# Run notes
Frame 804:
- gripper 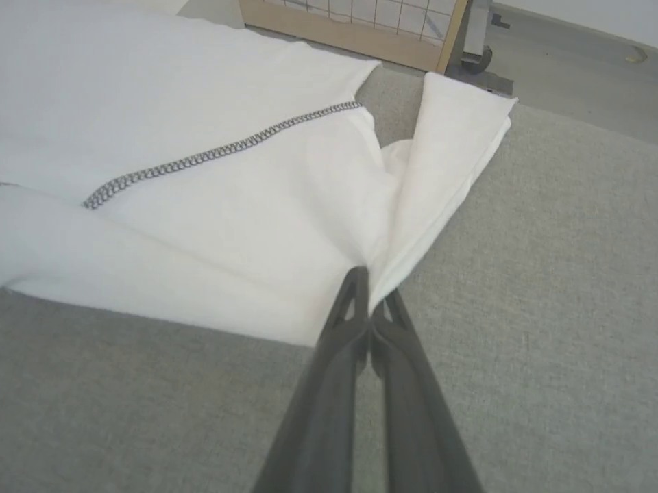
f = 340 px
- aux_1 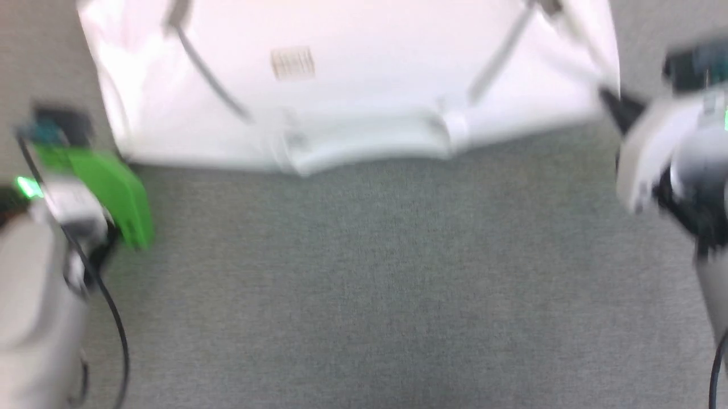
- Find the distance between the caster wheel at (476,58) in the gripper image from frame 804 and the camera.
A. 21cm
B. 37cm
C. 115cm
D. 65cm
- D
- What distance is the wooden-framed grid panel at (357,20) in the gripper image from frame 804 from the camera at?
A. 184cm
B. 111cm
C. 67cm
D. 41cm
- C
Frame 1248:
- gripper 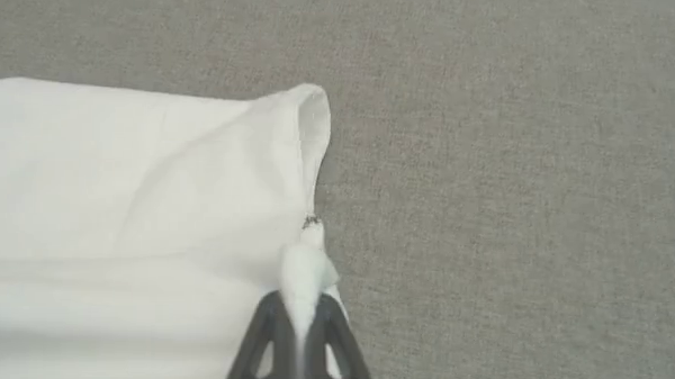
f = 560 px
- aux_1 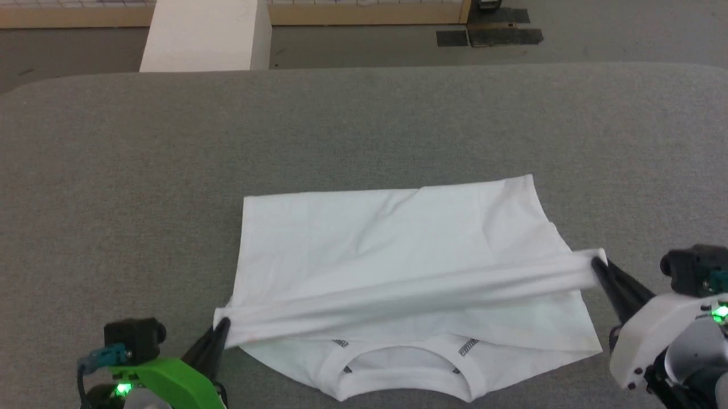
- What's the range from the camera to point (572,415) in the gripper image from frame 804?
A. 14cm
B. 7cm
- A
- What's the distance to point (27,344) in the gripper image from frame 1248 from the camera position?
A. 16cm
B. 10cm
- A
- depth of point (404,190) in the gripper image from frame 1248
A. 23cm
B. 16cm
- A
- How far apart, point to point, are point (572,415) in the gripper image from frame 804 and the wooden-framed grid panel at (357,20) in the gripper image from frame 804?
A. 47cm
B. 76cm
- B
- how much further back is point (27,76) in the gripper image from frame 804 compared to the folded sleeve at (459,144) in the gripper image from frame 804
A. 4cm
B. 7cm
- A
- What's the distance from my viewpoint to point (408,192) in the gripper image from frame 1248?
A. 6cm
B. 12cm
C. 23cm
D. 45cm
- C
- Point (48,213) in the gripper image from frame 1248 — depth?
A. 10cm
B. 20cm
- B
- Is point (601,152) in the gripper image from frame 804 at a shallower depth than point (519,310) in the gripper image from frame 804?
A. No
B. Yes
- A
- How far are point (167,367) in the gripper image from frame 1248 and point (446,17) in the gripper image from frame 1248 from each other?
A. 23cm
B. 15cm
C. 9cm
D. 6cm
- A
